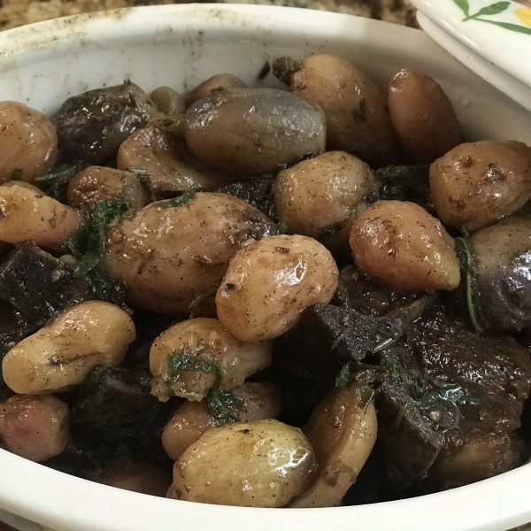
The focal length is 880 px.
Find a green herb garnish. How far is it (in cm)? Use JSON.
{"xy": [470, 282], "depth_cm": 29.5}
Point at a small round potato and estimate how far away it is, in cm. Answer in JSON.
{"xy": [180, 248], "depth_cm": 29.0}
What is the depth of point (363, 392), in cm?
26.7
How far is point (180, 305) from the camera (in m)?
0.296
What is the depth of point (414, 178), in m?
0.333
